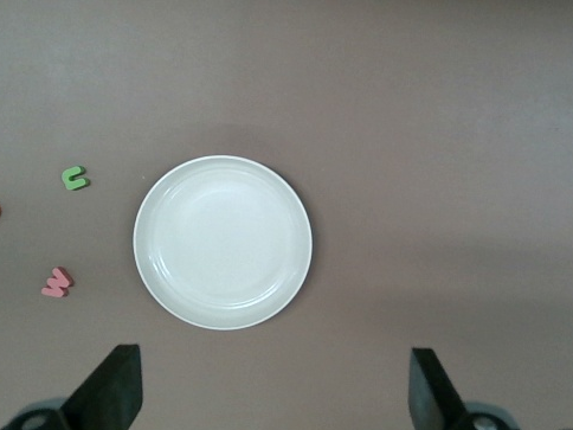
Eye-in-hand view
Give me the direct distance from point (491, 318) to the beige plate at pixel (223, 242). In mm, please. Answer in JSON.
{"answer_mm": 333}
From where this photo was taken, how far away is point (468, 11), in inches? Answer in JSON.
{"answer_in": 19.3}
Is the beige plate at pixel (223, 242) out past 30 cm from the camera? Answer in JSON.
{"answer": true}
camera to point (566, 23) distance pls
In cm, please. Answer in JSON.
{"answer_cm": 48.8}
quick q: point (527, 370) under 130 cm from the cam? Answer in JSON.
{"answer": true}
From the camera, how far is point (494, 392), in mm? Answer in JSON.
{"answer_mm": 557}
